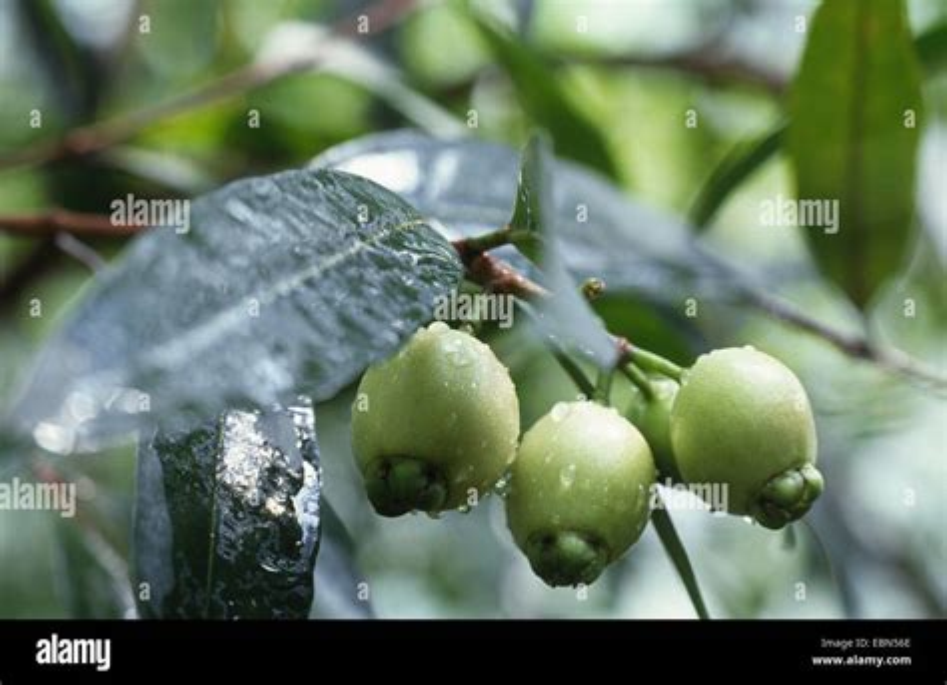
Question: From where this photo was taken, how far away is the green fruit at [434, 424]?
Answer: The depth is 46.5cm.

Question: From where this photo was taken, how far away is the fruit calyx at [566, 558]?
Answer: The depth is 47.5cm.

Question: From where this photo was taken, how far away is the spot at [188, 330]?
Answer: The depth is 39.5cm.

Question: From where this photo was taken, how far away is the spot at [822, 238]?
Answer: The depth is 68.5cm.

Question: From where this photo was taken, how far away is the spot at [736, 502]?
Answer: The depth is 48.8cm.

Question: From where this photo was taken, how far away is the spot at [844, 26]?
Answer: The depth is 61.0cm.

